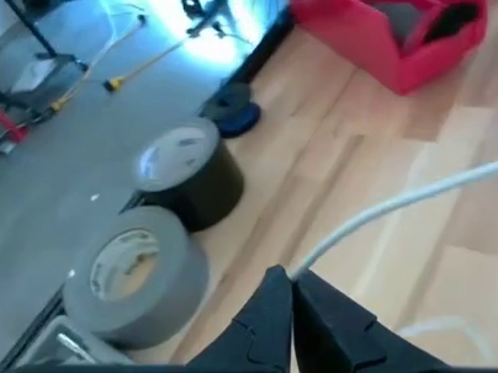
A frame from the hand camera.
In this shot, the vertical image direction of the spool at (186,170) with respect to the red bin at (348,24) is down.
The red bin at (348,24), as compared with the spool at (186,170), is found further to the right in the image.
